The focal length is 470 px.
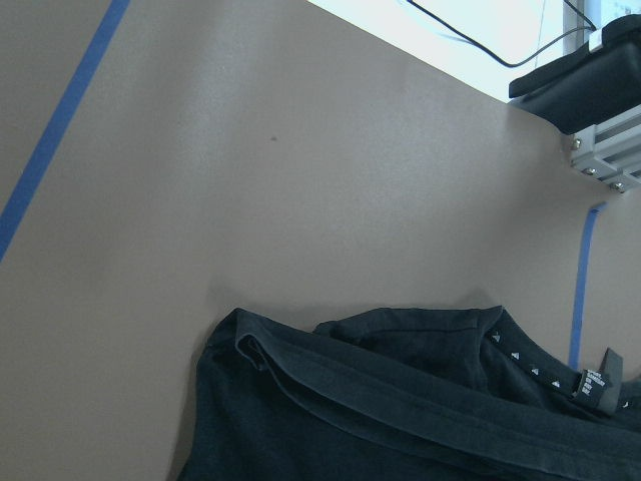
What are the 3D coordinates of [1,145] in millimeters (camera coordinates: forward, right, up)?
(257, -177, 54)

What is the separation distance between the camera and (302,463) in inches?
10.88

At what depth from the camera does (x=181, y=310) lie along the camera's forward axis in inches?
10.73

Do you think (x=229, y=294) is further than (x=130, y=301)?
Yes

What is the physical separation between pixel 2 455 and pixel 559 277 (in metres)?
0.389

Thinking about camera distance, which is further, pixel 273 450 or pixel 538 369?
pixel 538 369

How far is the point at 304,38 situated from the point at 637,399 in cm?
38.8

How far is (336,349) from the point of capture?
0.950ft

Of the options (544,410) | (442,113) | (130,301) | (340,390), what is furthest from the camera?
(442,113)

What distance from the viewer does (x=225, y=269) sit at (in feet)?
0.940

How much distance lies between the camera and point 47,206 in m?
0.259

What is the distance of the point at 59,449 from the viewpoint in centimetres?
23.8

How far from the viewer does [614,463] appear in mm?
347

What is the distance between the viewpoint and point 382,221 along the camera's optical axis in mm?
331

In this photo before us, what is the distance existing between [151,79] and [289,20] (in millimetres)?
112

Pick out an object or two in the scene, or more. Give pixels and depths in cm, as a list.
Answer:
- collar [516, 358]: 34.4 cm

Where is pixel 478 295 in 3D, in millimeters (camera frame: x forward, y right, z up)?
(347, 117, -39)

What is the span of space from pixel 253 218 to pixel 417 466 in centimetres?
19.0
